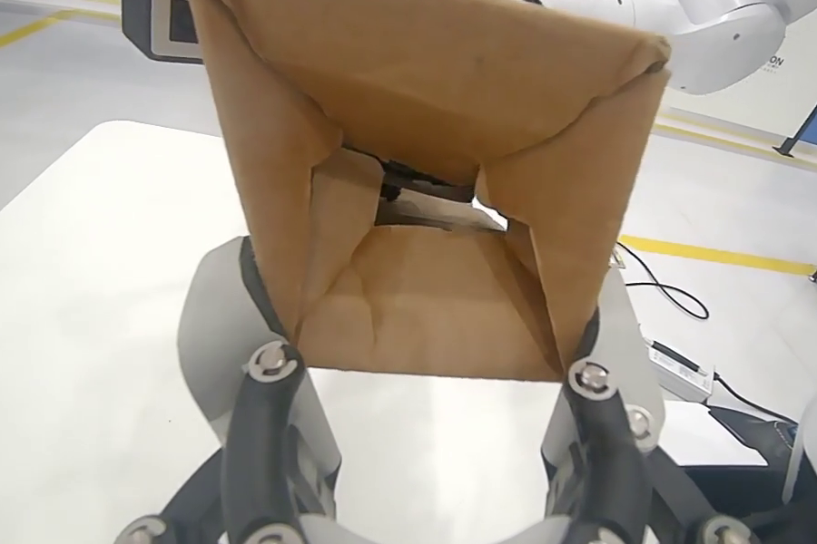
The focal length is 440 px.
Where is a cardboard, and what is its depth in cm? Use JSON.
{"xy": [331, 62], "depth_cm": 7.7}
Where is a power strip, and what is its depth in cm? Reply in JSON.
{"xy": [690, 381], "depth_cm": 120.2}
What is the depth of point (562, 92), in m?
0.077
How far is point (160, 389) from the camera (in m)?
0.309
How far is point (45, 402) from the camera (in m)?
0.279
